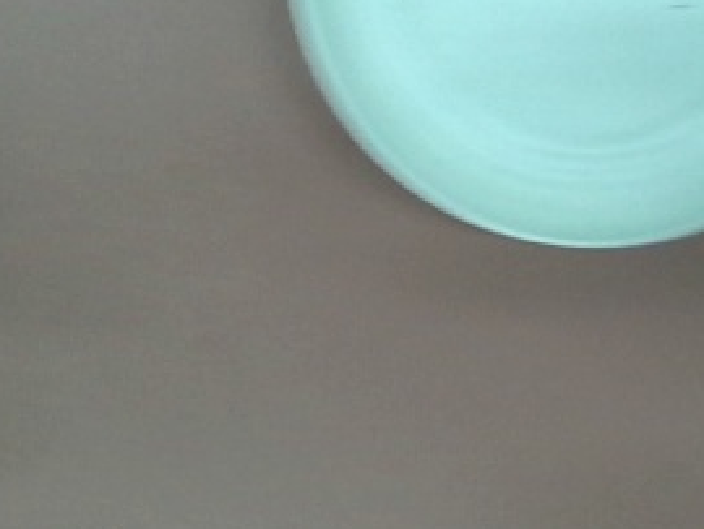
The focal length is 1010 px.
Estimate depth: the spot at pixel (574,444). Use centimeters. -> Its depth is about 45.9 cm.
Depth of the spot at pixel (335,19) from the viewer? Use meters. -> About 0.384 m.
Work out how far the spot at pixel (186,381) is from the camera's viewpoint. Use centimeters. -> I'd estimate 47.5 cm.
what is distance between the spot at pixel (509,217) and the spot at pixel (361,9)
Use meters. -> Roughly 0.102 m.
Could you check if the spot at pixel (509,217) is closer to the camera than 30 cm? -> No.
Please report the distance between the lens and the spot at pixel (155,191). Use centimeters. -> Maybe 44.1 cm.
